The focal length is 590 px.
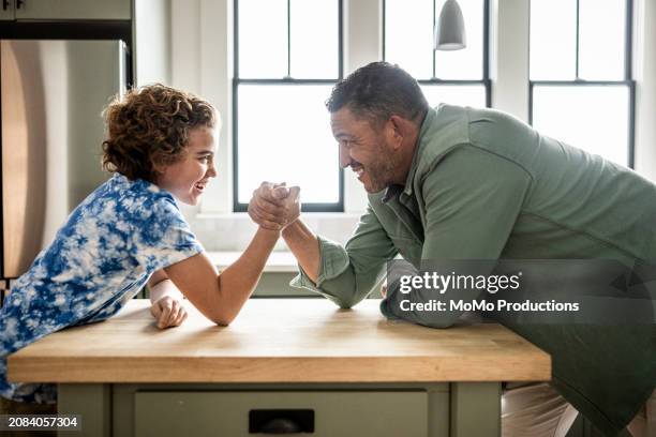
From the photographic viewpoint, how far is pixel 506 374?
3.18 ft

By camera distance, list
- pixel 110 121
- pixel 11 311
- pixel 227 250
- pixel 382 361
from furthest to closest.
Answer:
1. pixel 227 250
2. pixel 110 121
3. pixel 11 311
4. pixel 382 361

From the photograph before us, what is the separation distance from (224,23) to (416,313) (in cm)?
298

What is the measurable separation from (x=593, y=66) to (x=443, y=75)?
1040 mm

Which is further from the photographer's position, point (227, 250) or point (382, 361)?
point (227, 250)

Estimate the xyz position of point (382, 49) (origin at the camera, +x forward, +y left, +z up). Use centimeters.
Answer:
(383, -35, 110)

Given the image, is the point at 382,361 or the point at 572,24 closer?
the point at 382,361

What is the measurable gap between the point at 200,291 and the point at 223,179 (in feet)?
8.67

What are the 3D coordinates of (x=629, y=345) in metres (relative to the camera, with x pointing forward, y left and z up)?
(1.30, -0.67, -0.28)

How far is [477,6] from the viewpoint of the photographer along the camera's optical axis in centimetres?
392

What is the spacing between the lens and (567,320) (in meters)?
1.31

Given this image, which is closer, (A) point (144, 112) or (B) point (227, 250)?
(A) point (144, 112)

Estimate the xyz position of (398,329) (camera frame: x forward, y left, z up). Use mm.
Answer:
(1188, -142, -224)

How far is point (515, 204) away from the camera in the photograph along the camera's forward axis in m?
1.24

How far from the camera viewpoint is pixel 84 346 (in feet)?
3.34

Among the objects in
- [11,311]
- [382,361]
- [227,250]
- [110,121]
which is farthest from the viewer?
[227,250]

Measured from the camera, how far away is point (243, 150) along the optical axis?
3938mm

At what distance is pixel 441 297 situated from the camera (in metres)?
1.19

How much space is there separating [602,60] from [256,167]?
246 centimetres

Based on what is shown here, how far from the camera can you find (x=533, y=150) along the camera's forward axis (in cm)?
131

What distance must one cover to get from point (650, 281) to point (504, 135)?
1.61 feet

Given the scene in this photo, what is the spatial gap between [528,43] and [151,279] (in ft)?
10.3

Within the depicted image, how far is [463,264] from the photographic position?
1.18 metres
